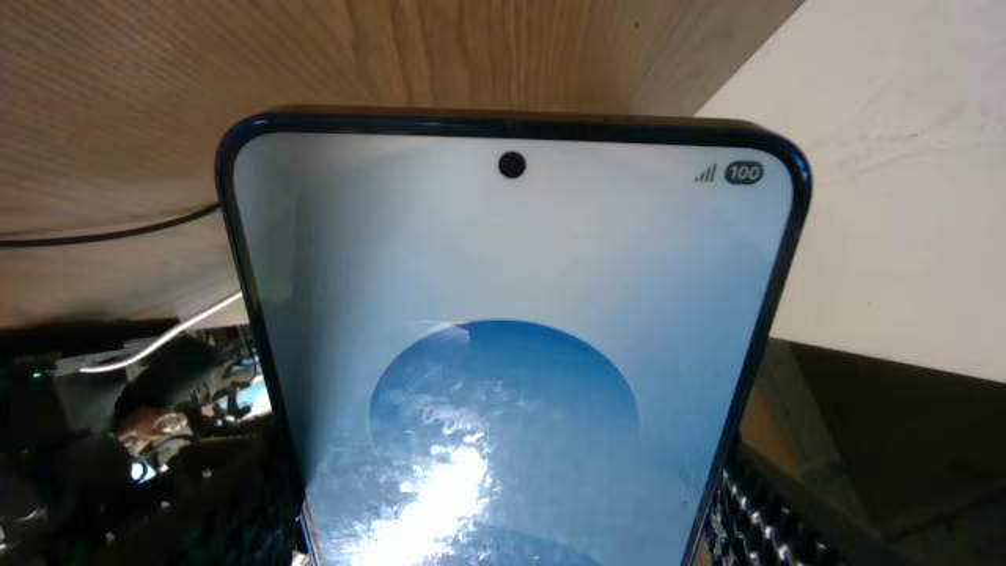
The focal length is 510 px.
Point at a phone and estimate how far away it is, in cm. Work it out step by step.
Position in the image: (511, 268)
Opposite edges: (256, 336), (766, 338)
Size in the image = √((766 - 256)² + (338 - 336)²) = 510 px
True size ≈ 7.5 cm
Distance from the camera = focal length · true size / size in the image = 510 · 7.5 / 510 = 7.5 cm
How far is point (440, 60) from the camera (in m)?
0.276
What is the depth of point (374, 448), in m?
0.085
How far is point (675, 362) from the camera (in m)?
0.076
